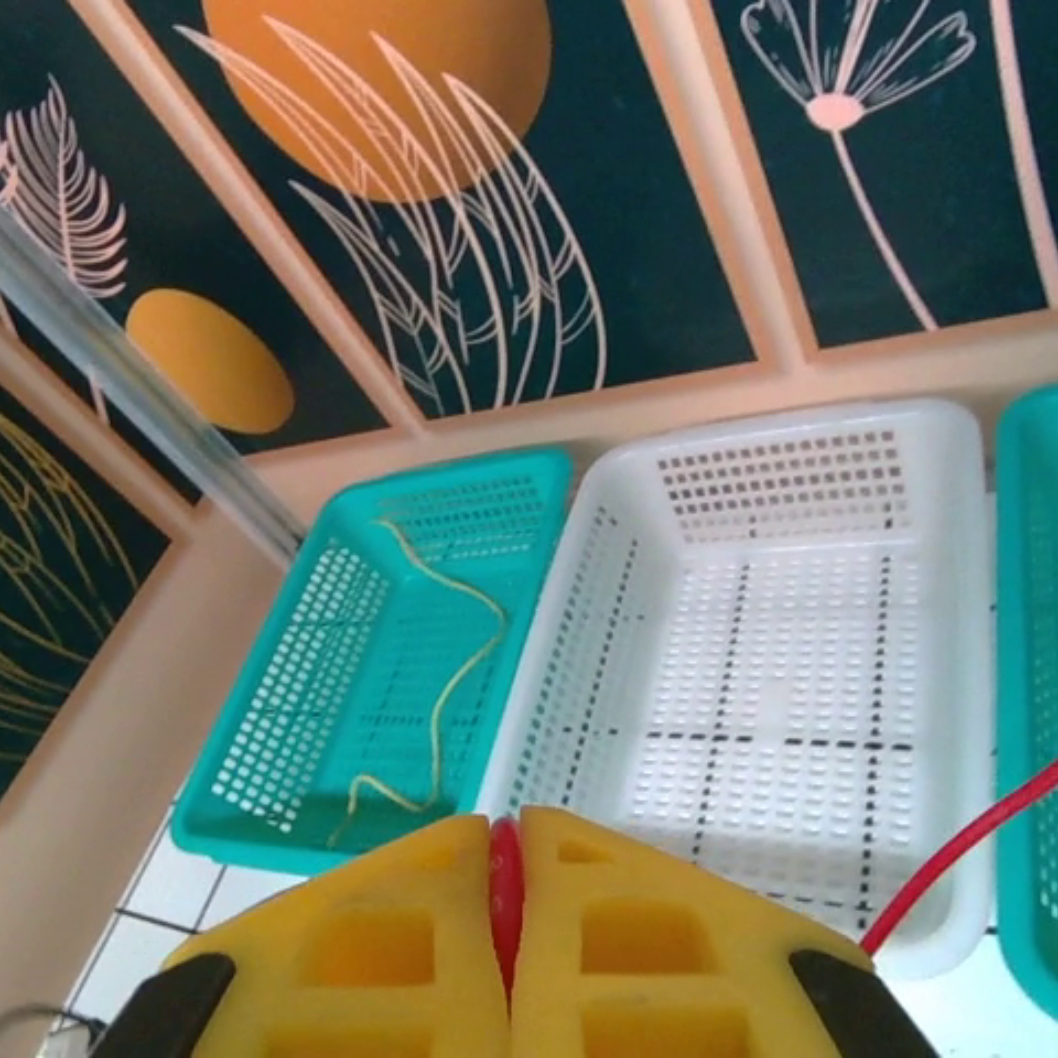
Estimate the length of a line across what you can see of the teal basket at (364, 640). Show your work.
Physical size: about 35.3 cm
Edges: (293, 871), (487, 456)
Size in pixels = sqrt((487 - 293)^2 + (871 - 456)^2) = 458 px
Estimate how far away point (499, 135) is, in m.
0.560
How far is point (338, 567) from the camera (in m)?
0.797
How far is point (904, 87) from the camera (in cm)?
46.2
